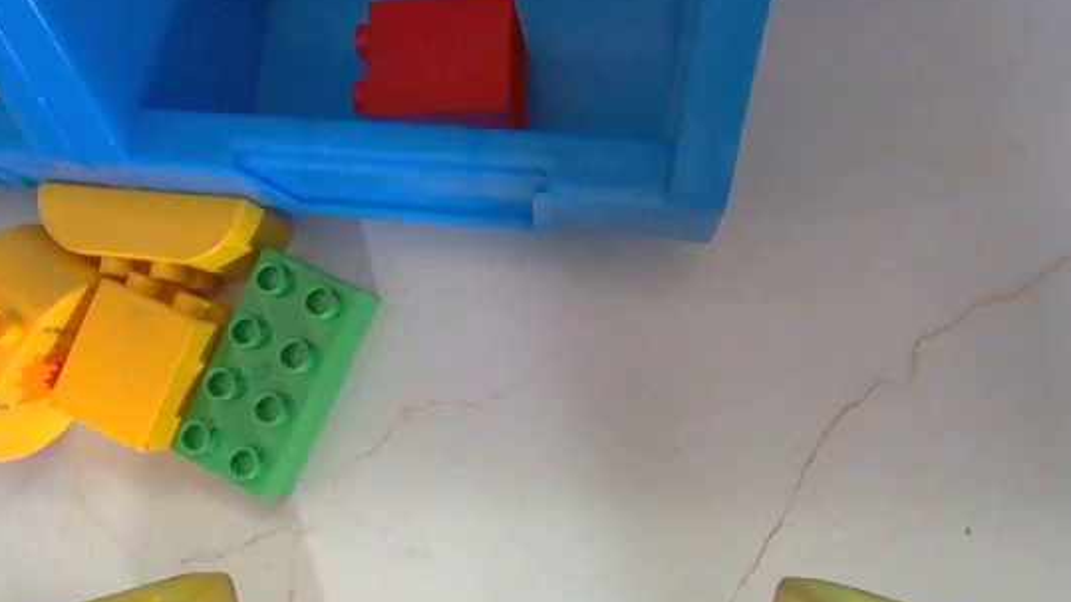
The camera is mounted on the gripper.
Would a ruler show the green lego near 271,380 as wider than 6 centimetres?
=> No.
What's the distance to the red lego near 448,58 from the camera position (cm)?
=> 20.0 centimetres.
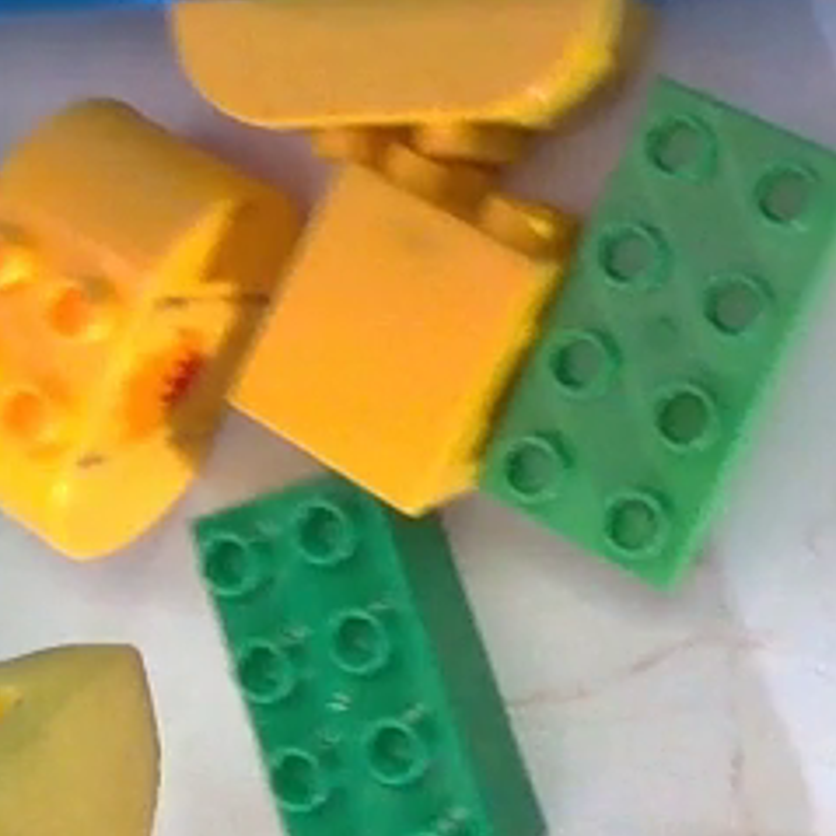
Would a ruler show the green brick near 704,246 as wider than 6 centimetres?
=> No.
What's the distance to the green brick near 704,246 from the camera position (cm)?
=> 18.4 centimetres.
